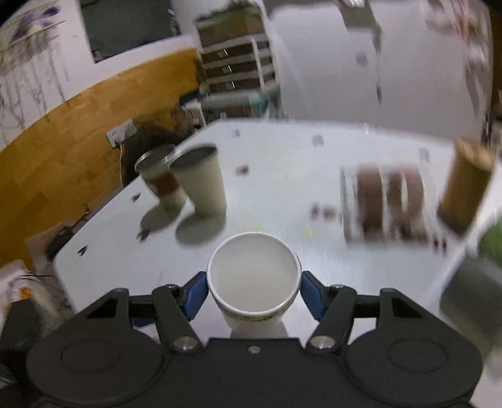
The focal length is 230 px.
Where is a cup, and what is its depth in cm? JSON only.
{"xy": [196, 166], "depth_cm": 32.9}
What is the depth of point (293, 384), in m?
0.043
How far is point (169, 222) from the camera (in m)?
0.419
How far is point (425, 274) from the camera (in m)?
0.233
